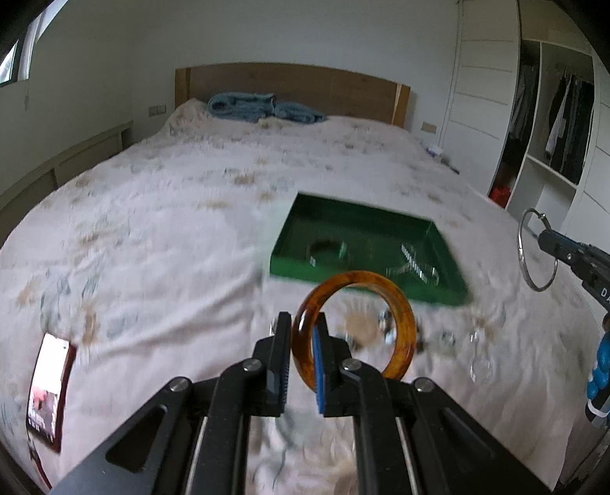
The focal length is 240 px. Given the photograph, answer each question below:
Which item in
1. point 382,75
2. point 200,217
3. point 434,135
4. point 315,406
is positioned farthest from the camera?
point 434,135

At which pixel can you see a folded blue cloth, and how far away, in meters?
(263, 107), 1.283 meters

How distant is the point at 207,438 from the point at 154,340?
23.8cm

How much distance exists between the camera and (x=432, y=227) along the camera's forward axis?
45.8 cm

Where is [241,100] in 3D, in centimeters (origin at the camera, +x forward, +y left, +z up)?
(125.5, 39.4, 92.8)

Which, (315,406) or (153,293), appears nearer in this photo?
(315,406)

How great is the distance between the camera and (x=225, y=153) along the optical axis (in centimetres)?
82.2

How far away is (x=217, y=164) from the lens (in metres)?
0.69

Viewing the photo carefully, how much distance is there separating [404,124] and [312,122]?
35.98 inches

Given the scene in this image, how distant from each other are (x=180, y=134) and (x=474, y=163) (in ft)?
6.99

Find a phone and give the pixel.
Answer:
(47, 386)

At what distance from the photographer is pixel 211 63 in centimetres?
131.0

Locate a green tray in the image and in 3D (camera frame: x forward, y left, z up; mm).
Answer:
(289, 242), at (392, 25, 8)

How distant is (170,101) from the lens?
1.43m

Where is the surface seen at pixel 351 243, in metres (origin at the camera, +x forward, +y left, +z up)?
(0.414, -0.082, 0.008)

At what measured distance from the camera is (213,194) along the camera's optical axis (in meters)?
0.51

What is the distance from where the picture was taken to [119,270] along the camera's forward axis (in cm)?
28.6

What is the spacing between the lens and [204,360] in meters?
0.21

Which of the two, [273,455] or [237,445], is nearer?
[237,445]

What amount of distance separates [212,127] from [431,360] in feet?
4.74
